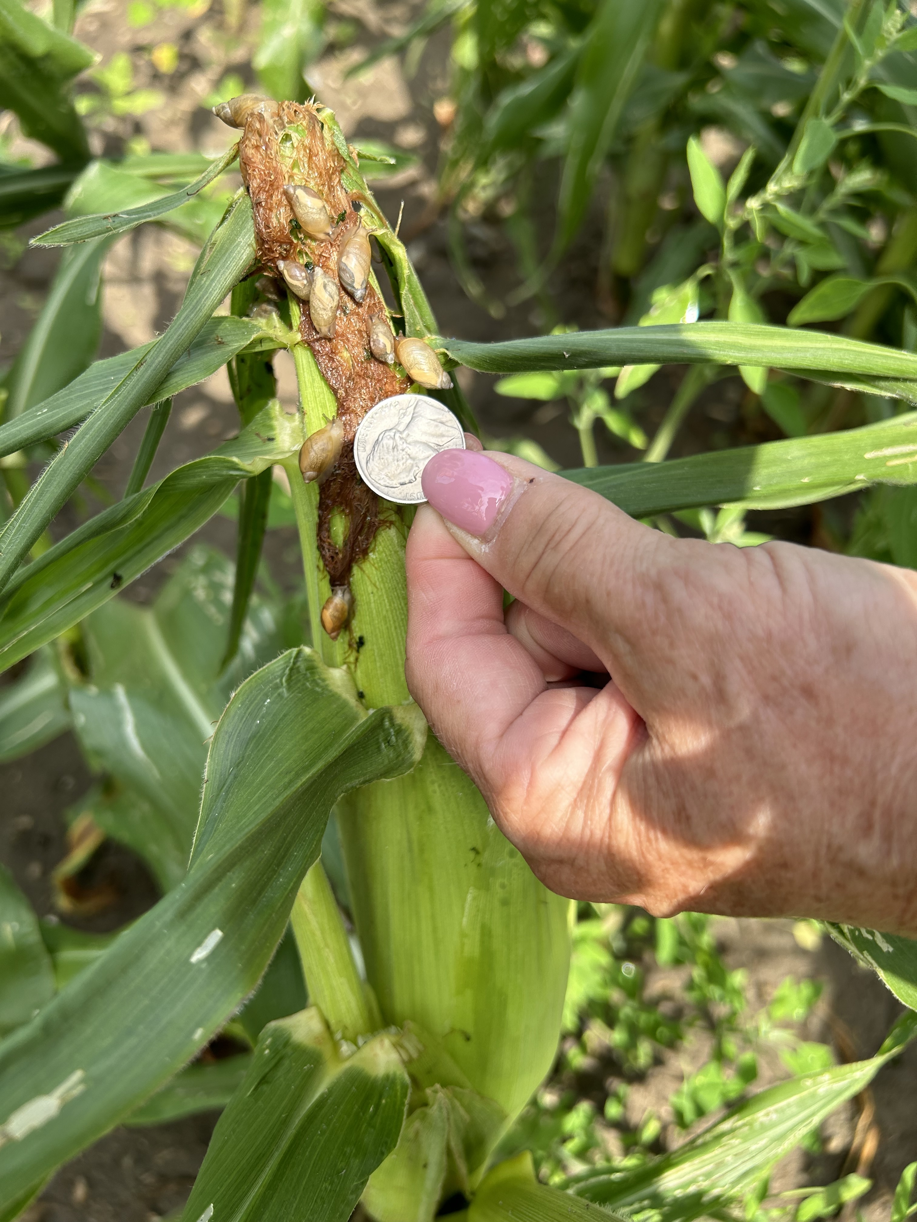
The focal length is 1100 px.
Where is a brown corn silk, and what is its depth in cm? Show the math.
Position in the image: (352, 329)
Edge pixels: (286, 101), (367, 552)
Span in the image = sqrt((367 - 286)**2 + (552 - 101)**2) = 458 px
True span ~ 10.2 cm
Distance = focal length * true span / span in the image = 1100 * 10.2 / 458 = 24.5 cm
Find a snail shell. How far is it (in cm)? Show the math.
Position in the image: (355, 263)
Edge pixels: (354, 299), (357, 221)
Span in the image = sqrt((357 - 354)**2 + (299 - 221)**2) = 78 px
True span ~ 1.7 cm
Distance = focal length * true span / span in the image = 1100 * 1.7 / 78 = 24.0 cm
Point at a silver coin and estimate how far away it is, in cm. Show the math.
Position in the image: (404, 444)
Edge pixels: (371, 486), (437, 402)
Span in the image = sqrt((437 - 371)**2 + (486 - 402)**2) = 107 px
True span ~ 2.5 cm
Distance = focal length * true span / span in the image = 1100 * 2.5 / 107 = 25.7 cm
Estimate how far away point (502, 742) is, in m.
0.245
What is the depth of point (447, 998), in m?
0.284
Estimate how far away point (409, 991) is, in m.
0.286
